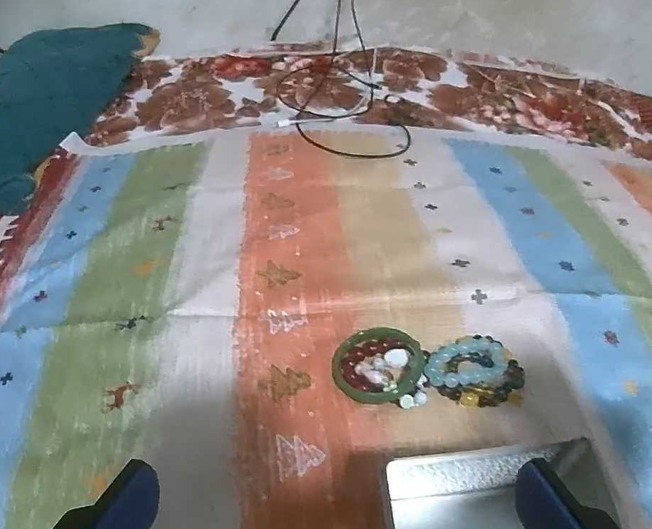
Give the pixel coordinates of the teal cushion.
(22, 115)
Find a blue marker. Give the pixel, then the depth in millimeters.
There isn't a blue marker in this view.
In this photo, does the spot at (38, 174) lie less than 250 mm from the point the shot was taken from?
Nope.
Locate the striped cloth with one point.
(158, 272)
